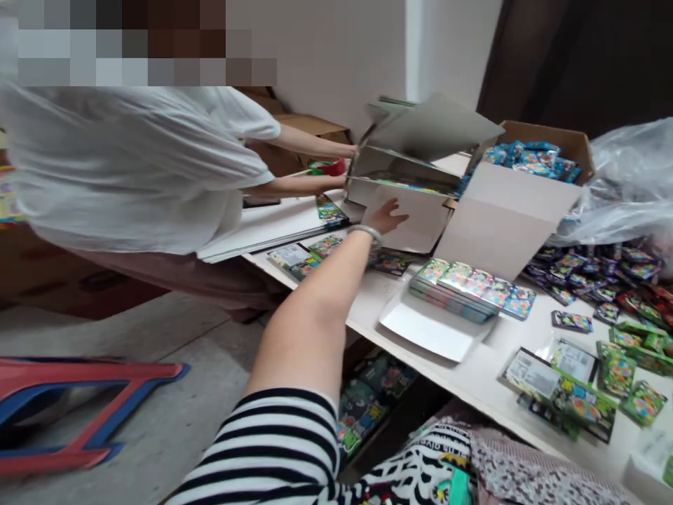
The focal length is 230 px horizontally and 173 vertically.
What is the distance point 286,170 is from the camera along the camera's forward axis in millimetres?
1593

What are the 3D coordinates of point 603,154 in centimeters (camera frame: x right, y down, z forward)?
(64.0, -33.7, 36.3)

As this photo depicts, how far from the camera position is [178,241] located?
0.71 meters

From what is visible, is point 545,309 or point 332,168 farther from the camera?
point 332,168

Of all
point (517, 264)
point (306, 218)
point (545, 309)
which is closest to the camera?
point (517, 264)

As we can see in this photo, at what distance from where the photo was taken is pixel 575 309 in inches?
14.16

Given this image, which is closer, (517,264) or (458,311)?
(517,264)

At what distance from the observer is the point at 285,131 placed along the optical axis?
874mm

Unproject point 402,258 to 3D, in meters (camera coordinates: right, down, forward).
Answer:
(0.168, 0.022, 0.588)

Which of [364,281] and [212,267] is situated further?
[212,267]

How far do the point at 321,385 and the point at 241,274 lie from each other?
0.69 m

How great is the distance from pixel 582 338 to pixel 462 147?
654mm

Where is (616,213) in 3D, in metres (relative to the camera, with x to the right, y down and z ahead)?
(0.575, -0.116, 0.297)

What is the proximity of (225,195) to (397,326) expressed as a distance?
557mm

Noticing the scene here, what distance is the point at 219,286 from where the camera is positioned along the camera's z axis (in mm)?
917

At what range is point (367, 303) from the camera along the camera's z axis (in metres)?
0.52

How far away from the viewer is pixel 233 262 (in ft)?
2.59

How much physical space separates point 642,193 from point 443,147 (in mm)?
501

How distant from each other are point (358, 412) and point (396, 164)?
1.00 metres

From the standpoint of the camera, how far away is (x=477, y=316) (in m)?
0.39

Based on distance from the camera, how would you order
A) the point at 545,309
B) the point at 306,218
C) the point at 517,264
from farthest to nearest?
the point at 306,218 > the point at 545,309 > the point at 517,264

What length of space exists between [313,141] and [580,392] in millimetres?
1081

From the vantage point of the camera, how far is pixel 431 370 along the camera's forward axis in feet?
1.23
